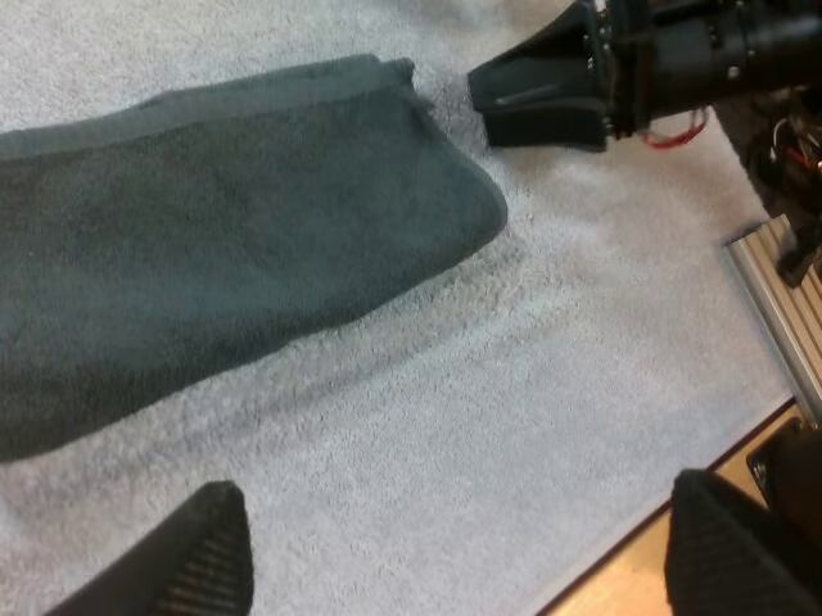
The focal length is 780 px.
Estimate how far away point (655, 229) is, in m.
0.566
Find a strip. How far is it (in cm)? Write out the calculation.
Location: (217, 243)
Edges: (153, 98), (263, 355)
Apparent span = sqrt((263 - 153)**2 + (355 - 98)**2) = 280 px
True span ~ 13.7 cm
Distance from the camera = focal length * true span / apparent span = 780 * 13.7 / 280 = 38.2 cm
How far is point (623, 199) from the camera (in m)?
0.557
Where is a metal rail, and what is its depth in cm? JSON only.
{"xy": [776, 294], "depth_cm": 59.5}
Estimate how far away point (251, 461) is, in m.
0.355
